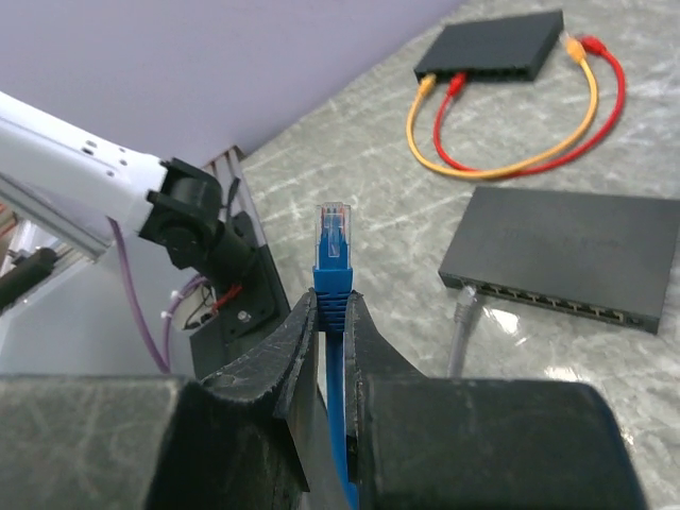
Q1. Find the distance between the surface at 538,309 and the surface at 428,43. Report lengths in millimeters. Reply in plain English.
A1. I'd say 478 mm.

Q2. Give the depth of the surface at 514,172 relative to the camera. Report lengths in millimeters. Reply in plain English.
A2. The camera is 411 mm from the surface at 514,172.

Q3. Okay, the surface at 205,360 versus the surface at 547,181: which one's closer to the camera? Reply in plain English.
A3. The surface at 547,181 is in front.

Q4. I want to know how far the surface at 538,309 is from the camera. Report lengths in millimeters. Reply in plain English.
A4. I'd say 328 mm.

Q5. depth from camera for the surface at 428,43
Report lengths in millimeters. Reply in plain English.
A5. Estimated at 635 mm.

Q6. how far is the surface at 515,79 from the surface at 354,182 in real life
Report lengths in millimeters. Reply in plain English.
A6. I get 228 mm.

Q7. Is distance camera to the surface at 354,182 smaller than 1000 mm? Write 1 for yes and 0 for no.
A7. 1

